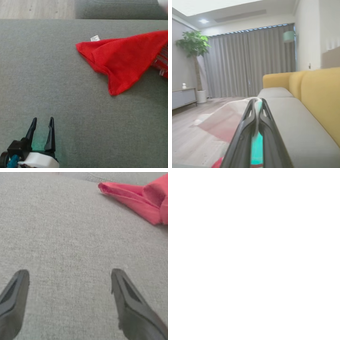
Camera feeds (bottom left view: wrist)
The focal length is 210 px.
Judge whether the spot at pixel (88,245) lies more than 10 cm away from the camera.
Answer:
Yes
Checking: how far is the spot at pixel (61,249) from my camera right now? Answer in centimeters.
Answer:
19.8 cm
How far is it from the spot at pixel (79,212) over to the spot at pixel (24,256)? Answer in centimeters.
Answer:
10.8 cm
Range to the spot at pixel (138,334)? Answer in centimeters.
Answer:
7.8 cm
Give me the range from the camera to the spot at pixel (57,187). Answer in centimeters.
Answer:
31.3 cm
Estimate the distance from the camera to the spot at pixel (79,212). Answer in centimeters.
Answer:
26.1 cm
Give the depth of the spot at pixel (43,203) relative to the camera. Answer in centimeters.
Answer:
25.9 cm
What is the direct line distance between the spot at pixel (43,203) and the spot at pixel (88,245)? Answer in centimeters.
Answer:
9.0 cm
